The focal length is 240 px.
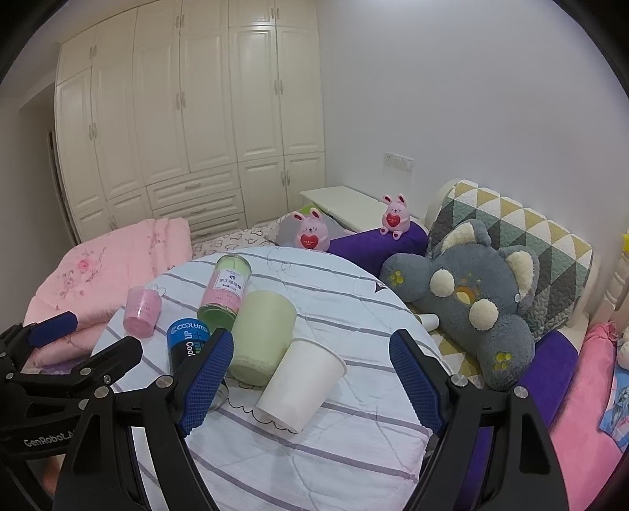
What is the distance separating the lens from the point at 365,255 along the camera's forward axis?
83.4 cm

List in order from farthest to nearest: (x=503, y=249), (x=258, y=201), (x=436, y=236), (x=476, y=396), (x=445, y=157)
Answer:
(x=258, y=201) → (x=445, y=157) → (x=436, y=236) → (x=503, y=249) → (x=476, y=396)

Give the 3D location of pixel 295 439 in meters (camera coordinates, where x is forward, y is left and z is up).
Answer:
(0.210, 0.016, -0.178)

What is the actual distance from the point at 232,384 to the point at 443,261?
73.7 cm

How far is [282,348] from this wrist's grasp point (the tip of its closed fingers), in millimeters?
157

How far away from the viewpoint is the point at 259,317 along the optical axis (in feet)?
0.93

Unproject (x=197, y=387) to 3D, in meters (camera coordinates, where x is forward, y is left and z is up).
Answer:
(0.075, 0.042, -0.043)

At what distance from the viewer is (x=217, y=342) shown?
0.330 feet

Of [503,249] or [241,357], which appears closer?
[241,357]

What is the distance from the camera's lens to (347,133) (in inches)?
64.19

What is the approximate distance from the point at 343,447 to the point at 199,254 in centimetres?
147.1

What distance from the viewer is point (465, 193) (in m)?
0.79

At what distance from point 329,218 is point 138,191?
1525 mm

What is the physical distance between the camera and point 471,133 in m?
0.76

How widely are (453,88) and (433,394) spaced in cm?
125.3

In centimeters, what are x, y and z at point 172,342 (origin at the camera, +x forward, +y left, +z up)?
(25.6, 16.9, -9.0)

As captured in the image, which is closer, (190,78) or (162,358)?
(162,358)

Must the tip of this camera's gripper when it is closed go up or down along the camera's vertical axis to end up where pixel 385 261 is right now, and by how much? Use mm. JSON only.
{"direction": "up", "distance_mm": 67}

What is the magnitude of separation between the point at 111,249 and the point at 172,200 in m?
0.84

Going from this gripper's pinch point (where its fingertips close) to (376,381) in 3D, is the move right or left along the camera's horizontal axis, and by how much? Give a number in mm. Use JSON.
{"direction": "right", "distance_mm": 79}

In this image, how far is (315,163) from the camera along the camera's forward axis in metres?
2.06

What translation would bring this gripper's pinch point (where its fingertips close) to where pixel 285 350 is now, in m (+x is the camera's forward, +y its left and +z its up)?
(0.145, 0.030, -0.059)

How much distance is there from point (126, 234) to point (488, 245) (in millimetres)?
1755

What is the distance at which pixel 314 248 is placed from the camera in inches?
29.99

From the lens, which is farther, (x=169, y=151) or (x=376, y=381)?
(x=169, y=151)

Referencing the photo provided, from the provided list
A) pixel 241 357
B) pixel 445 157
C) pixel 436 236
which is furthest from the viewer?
pixel 445 157

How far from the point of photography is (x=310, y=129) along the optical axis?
1.87 meters
